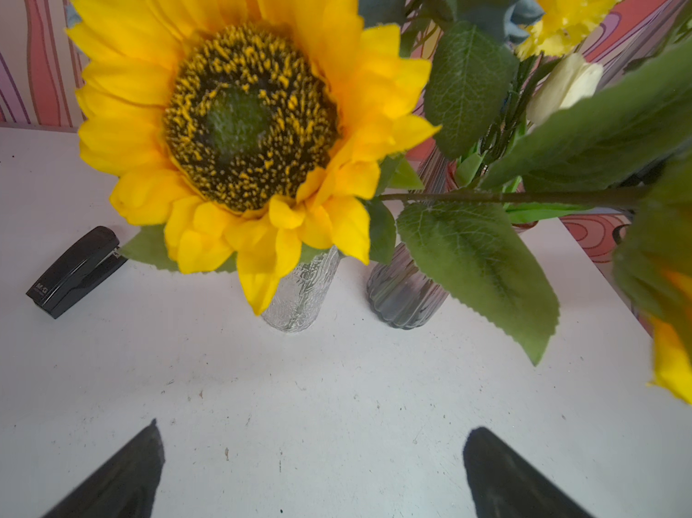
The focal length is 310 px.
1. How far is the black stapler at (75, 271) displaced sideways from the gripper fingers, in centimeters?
left: 26 cm
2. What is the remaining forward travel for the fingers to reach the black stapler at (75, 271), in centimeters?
24 cm
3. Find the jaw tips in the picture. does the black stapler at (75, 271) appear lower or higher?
higher
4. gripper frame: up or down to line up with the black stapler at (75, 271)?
down
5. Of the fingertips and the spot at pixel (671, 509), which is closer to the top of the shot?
the fingertips
